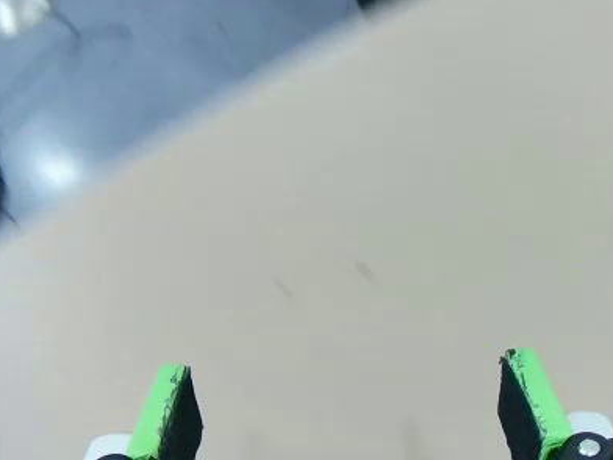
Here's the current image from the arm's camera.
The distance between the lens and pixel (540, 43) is 42.2 cm.
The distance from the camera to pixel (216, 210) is 43.7 cm.
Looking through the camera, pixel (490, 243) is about 37.9 cm away.
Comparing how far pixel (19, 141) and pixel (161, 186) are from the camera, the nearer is pixel (161, 186).
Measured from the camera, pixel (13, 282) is 46.6 cm away.
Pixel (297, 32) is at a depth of 164.0 cm.
